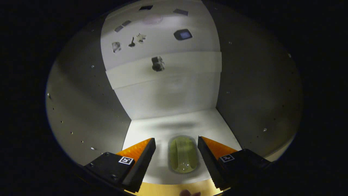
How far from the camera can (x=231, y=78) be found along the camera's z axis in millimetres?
197

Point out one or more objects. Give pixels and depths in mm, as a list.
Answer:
- cabinet [174,92]: 264 mm
- small dark fitting [157,64]: 206 mm

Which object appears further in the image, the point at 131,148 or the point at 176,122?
the point at 176,122

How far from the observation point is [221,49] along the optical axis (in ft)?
0.61

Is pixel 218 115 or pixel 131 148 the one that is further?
pixel 218 115

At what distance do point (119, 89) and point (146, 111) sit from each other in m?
0.12

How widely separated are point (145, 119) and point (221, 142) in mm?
273

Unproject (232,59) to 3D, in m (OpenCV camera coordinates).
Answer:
(0.138, -0.118, 0.165)

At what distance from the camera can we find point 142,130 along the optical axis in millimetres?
273

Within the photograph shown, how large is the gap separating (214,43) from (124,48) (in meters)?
0.24

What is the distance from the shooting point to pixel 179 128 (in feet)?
0.86

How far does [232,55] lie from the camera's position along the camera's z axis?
156 millimetres

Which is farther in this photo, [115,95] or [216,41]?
[115,95]

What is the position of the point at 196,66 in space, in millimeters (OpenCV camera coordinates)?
(55, -110, 219)

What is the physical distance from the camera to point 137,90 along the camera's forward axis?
24.5cm

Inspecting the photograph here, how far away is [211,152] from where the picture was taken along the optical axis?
86mm

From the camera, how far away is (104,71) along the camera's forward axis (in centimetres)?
18.4

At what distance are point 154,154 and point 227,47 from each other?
14.65 inches
